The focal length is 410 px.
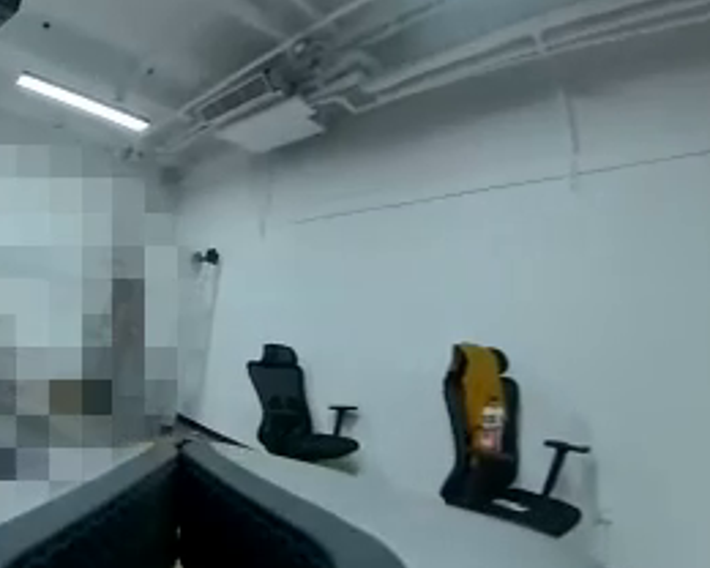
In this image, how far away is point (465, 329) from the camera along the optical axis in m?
2.804

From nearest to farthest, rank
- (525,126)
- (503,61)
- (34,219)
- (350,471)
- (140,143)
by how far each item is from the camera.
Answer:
(503,61)
(525,126)
(350,471)
(34,219)
(140,143)

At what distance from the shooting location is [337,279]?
3464mm

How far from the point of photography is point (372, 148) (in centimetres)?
343.6

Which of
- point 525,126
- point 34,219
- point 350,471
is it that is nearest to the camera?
point 525,126

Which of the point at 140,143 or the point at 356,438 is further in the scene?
the point at 140,143

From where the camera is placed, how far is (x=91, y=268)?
4348 mm

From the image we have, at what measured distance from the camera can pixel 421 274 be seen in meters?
3.045

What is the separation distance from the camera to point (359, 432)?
3107 millimetres

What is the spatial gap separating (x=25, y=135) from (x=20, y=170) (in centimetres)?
47.6

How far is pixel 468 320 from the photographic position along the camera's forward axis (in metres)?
2.800

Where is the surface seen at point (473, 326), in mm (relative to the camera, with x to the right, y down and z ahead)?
(753, 266, 2773)

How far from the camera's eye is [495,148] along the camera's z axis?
282.9 cm

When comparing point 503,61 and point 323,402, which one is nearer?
point 503,61

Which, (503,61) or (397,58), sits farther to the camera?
(397,58)

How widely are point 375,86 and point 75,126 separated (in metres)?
3.753

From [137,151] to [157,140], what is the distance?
0.429m

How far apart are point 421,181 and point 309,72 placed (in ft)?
3.981

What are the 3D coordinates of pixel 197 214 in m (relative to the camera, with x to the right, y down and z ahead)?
(-1.934, -0.882, 4.903)

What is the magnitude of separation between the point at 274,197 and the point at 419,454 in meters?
2.667

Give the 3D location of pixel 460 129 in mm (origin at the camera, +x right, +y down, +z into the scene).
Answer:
(792, -1069, 2996)

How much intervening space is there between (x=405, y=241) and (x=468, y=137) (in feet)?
2.799

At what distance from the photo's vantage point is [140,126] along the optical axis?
3.360m
